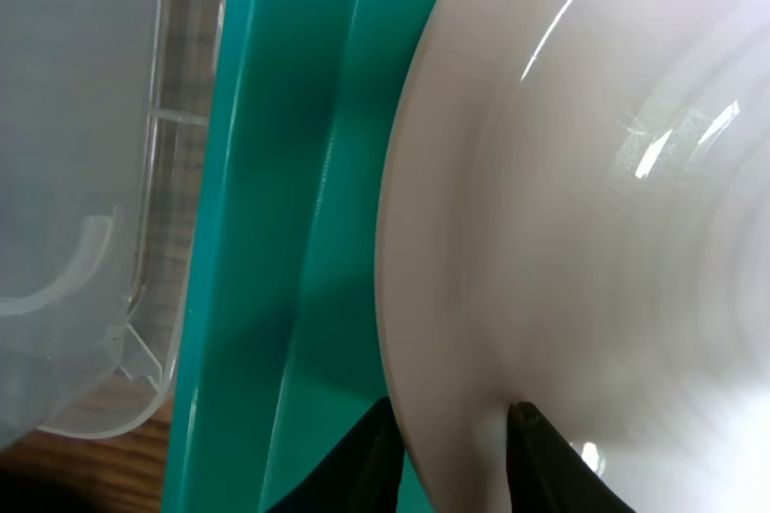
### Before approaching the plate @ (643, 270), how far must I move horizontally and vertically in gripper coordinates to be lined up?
To line the gripper up with the plate @ (643, 270) in its own frame, it should move 36 mm to the right and 32 mm up.

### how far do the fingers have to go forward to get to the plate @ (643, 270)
Around 7 mm forward.

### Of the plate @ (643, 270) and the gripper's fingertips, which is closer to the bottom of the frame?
The gripper's fingertips are closer to the bottom edge than the plate @ (643, 270).

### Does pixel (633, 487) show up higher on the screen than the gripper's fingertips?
No.

